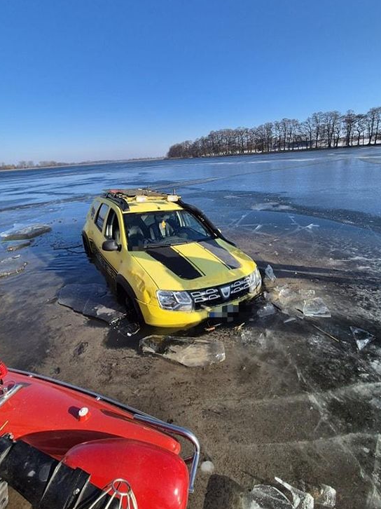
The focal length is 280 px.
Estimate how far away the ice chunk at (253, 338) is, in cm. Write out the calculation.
Opposite edges: (240, 334), (266, 340)
True size ≈ 37.3 cm
Size in the image = sqrt((266 - 240)^2 + (340 - 334)^2) = 27 px
Depth = focal length * true size / size in the image = 280 * 37.3 / 27 = 386.8 cm
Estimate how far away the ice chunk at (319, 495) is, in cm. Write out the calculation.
Opposite edges: (307, 492), (336, 492)
True size ≈ 21.0 cm
Size in the image = 336 - 307 = 29 px
Depth = focal length * true size / size in the image = 280 * 21.0 / 29 = 202.8 cm
